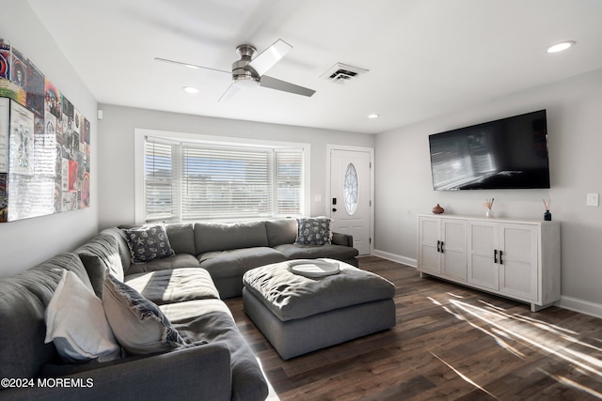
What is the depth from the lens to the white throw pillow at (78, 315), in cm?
105.5
